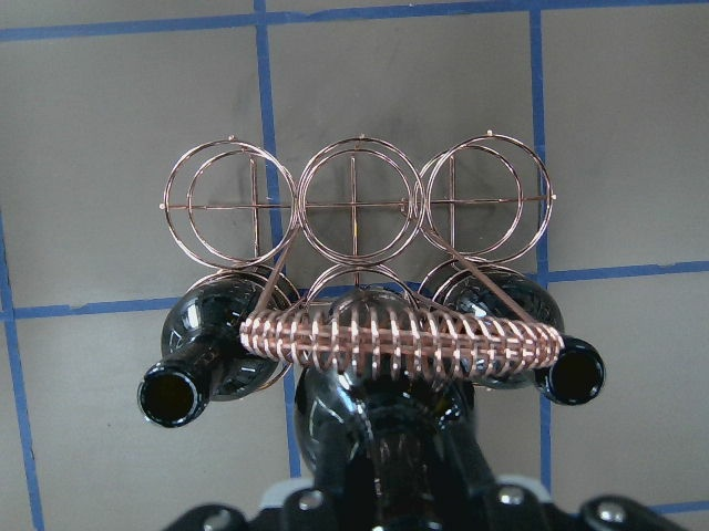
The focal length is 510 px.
Say how far the spot at (222,439) is from the held bottle at pixel (388,443). [millimeters] -> 377 mm
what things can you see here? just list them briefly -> dark glass bottles, a copper wire rack, a gripper, a grey surface with blue lines
Tell me the distance from the viewpoint to the spot at (629,114). [millimeters] -> 457 mm
How much distance lies between the spot at (10,402) and the spot at (449,169), point to point in millimeters? -> 452 mm
the spot at (654,401) vs the held bottle at pixel (388,443), which is further away -> The spot at (654,401)
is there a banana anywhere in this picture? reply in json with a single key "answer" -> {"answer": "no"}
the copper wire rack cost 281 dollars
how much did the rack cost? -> 281 dollars
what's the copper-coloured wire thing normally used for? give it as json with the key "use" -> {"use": "holding and carrying bottles"}
